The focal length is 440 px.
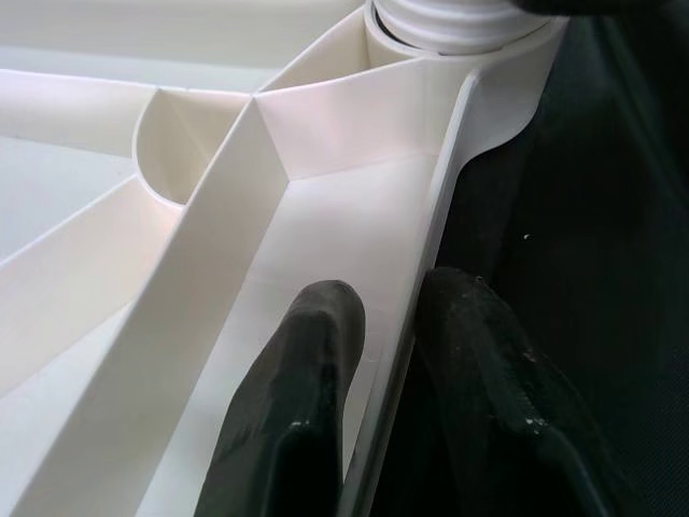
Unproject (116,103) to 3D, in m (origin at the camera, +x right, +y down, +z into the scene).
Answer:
(-0.087, -0.058, 0.164)

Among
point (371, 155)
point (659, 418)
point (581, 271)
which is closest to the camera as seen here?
point (659, 418)

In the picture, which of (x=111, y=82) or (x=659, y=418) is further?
(x=111, y=82)

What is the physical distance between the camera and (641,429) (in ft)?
0.338

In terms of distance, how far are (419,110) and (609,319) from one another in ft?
0.270

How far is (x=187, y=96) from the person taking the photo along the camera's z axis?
15.2 centimetres

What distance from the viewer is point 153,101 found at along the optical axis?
0.490 feet

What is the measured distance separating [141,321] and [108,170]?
0.105 metres

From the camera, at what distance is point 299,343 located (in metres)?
0.069

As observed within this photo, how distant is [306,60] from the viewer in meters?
0.154

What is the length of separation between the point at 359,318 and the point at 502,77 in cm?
8.7

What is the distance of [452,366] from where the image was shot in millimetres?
72

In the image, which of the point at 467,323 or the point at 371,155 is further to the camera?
the point at 371,155

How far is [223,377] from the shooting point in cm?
12.9

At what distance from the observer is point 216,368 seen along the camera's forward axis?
13.2 cm

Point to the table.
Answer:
(431, 248)

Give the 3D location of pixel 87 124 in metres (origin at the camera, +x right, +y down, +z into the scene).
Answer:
(-0.106, -0.054, 0.178)

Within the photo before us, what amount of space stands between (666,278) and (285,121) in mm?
126
